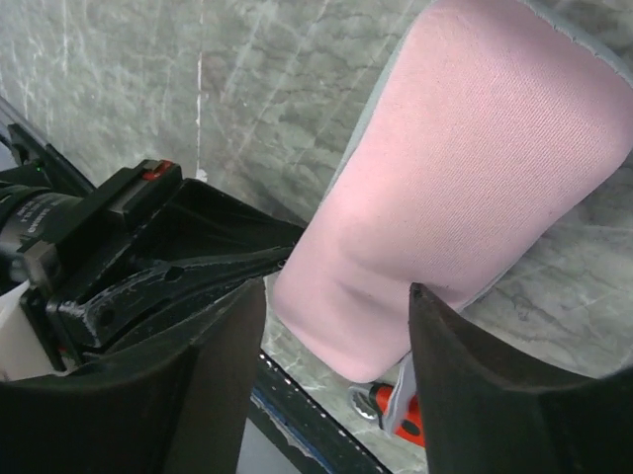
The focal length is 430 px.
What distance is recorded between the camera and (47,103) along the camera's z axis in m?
0.475

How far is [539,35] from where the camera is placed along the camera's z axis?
0.343ft

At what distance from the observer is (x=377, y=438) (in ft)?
1.025

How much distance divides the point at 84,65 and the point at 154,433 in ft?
1.301

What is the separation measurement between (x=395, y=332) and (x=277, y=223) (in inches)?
4.02

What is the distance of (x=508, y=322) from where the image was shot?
194 millimetres

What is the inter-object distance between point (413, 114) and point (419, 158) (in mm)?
13

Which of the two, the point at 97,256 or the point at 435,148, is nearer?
the point at 435,148

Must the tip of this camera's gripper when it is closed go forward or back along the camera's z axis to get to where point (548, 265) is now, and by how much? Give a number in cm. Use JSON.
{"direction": "forward", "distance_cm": 2.0}

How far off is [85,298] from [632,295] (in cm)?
21.3

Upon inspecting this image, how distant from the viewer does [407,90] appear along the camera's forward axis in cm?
12.2

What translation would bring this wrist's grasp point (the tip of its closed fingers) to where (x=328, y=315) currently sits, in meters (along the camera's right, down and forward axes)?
(-0.001, 0.016, 0.038)

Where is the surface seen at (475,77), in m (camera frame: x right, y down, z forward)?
(0.042, -0.042, 0.110)

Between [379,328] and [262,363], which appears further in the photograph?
[262,363]

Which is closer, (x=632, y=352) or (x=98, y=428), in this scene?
(x=98, y=428)

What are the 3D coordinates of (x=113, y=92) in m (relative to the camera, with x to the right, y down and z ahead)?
(-0.166, -0.119, 0.366)

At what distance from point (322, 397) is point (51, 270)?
22.6cm

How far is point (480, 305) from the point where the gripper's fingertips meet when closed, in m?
0.091

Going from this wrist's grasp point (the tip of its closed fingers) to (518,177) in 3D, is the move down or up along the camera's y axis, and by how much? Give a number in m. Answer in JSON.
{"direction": "up", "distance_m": 0.035}

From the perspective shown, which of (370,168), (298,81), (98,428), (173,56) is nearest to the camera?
(98,428)

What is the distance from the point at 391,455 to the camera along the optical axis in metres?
0.309

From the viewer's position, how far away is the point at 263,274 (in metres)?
0.235

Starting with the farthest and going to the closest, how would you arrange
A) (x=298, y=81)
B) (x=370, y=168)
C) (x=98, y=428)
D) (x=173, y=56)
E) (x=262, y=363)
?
(x=262, y=363)
(x=173, y=56)
(x=298, y=81)
(x=370, y=168)
(x=98, y=428)

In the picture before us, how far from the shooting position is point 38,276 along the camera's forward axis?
0.174 meters

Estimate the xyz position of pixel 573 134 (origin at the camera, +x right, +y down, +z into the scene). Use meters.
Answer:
(0.066, -0.026, 0.104)

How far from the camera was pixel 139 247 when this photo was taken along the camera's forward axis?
0.687 ft
